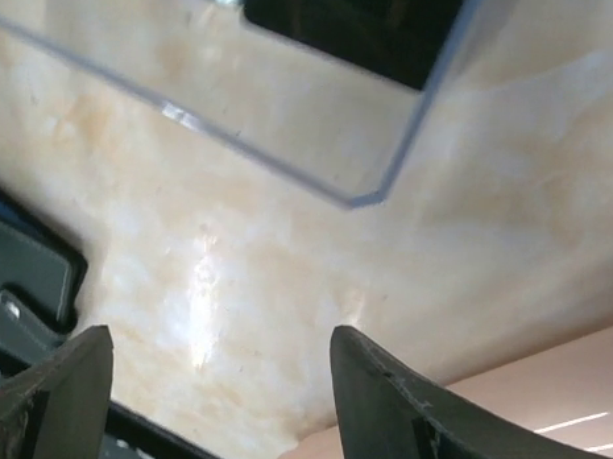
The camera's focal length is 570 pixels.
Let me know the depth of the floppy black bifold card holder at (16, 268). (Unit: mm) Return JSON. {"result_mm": 273}
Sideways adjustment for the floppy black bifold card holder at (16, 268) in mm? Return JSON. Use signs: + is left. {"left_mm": 101}
